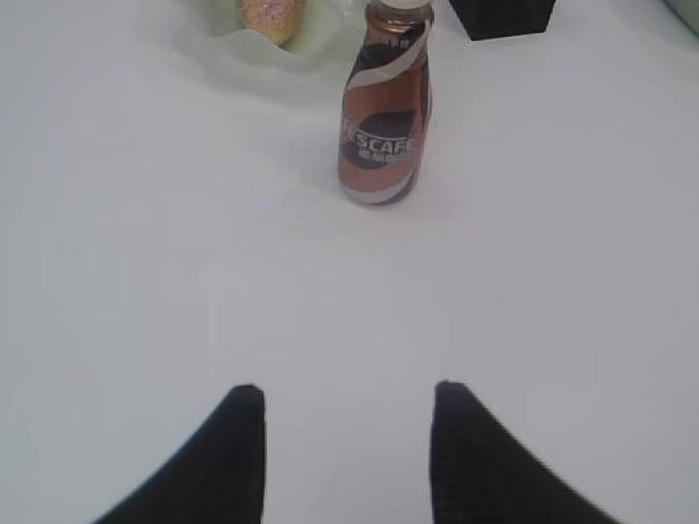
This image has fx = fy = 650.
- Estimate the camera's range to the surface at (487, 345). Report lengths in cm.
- Its depth is about 39.8 cm.
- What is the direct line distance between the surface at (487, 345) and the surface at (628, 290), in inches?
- Best guess: 4.2 in.
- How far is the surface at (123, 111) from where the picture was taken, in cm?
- The depth is 49.6 cm.
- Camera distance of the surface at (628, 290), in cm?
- It's 42.9 cm away.
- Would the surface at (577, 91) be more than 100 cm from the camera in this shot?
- Nope.
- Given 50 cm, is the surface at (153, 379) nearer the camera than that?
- Yep.
